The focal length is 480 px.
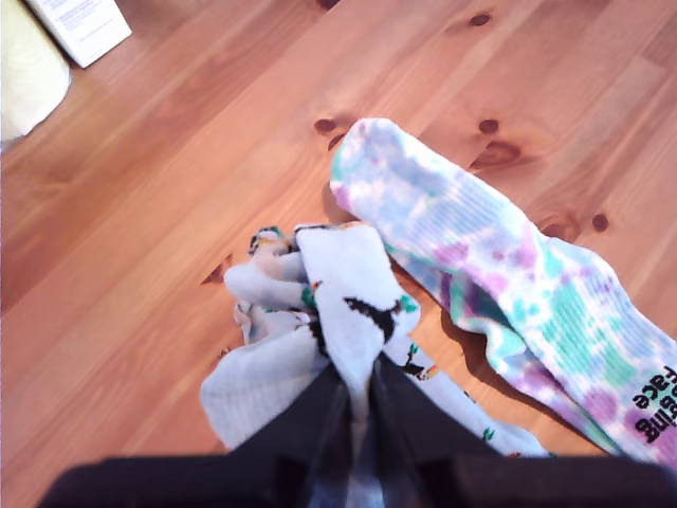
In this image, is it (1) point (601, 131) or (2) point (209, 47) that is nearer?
(1) point (601, 131)

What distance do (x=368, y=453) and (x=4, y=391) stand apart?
1.061 feet

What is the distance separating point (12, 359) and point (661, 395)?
0.423 metres

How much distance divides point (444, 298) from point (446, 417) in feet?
0.756

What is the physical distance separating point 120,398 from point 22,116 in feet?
0.793

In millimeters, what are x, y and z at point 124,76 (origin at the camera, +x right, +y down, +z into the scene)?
(-189, -157, 411)

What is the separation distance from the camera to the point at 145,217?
0.366 meters

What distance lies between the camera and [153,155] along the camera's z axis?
384 mm

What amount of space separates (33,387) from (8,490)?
0.065 metres

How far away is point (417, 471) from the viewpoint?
7.4 centimetres

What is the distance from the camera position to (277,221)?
1.177ft

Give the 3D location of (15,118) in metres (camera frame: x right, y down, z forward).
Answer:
(-0.263, -0.113, 0.381)

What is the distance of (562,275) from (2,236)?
0.404 m

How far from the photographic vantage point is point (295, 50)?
1.348 feet

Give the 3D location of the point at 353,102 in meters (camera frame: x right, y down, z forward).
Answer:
(0.007, -0.129, 0.391)

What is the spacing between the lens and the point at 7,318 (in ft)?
1.129

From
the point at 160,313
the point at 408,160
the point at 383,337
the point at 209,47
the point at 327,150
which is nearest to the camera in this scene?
the point at 383,337

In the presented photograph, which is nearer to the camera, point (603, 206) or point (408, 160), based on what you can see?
point (408, 160)

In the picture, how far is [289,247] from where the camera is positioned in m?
0.153

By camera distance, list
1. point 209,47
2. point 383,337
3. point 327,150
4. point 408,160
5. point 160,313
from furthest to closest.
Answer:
point 209,47 → point 327,150 → point 160,313 → point 408,160 → point 383,337

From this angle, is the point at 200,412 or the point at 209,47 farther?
the point at 209,47

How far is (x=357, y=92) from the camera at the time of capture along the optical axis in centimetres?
39.3

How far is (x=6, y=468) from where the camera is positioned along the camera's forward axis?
310 mm
